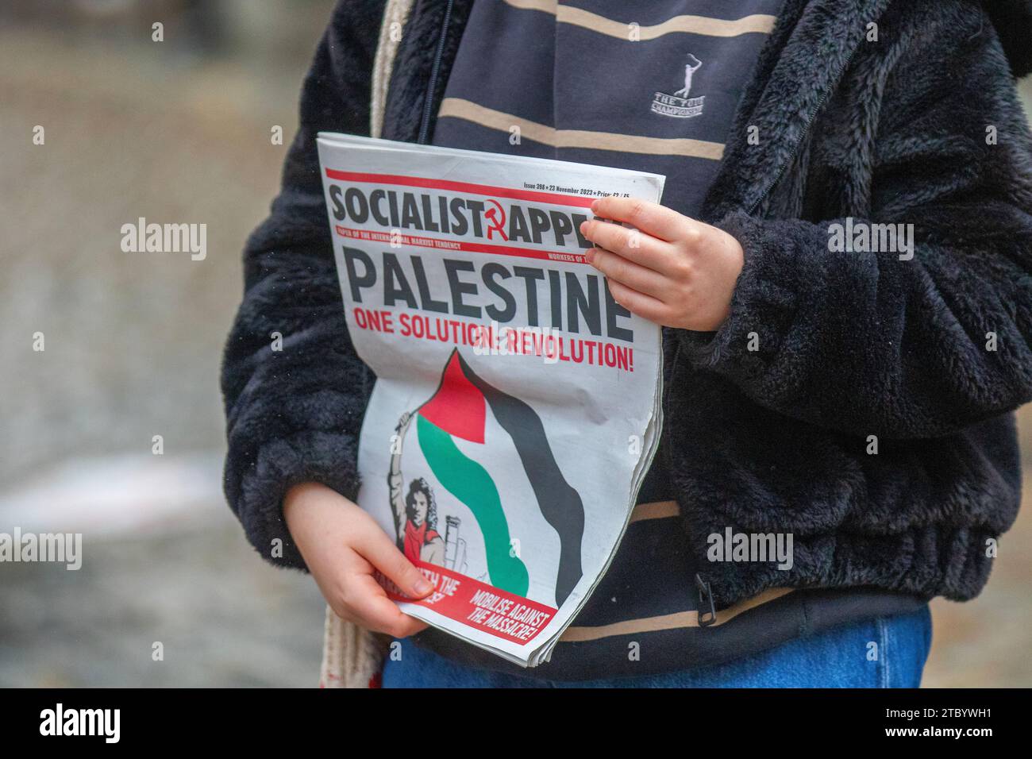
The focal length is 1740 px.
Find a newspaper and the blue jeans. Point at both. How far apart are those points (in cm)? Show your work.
Newspaper: pixel (491, 380), depth ≈ 126.8 cm
Blue jeans: pixel (767, 667), depth ≈ 124.3 cm
Difference in the image plane ≈ 28.4 cm
Depth difference = 126.8 − 124.3 = 2.5 cm
Straight-line distance = √(difference in the image plane² + depth difference²) = √(28.4² + 2.5²) = 28.5 cm
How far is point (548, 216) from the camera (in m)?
1.199
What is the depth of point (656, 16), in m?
1.289
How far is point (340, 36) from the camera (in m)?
1.441
